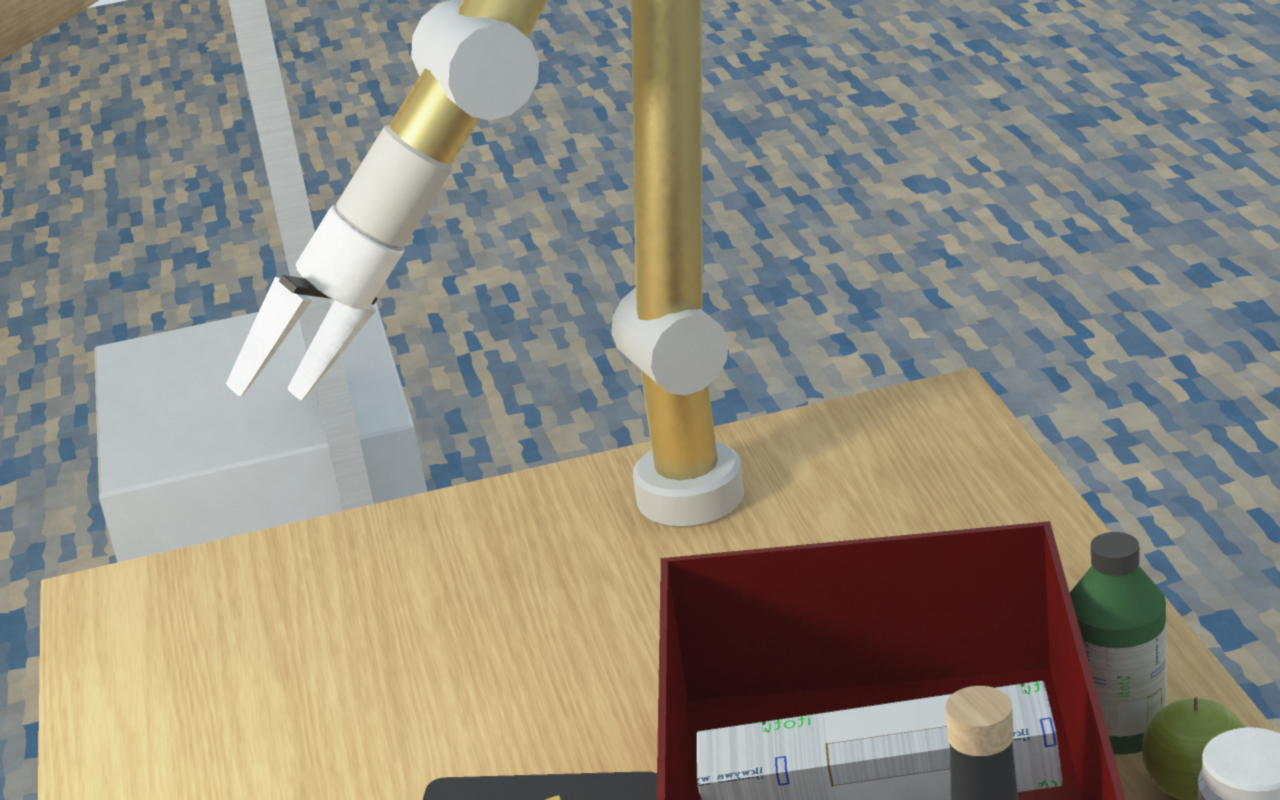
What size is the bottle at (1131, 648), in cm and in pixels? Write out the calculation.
Actual size ≈ 12.8 cm
Opposite edges: (1100, 534), (1151, 718)
Size in pixels = sqrt((1151 - 1100)^2 + (718 - 534)^2) = 191 px
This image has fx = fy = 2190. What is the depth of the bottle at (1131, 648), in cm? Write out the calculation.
Depth = focal length * actual size / size in pixels = 2190 * 12.8 / 191 = 146.8 cm
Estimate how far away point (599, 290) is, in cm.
369.8
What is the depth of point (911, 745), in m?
1.257
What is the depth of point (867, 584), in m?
1.472
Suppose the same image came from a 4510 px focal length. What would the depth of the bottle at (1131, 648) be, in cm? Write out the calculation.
Depth = focal length * actual size / size in pixels = 4510 * 12.8 / 191 = 302.2 cm
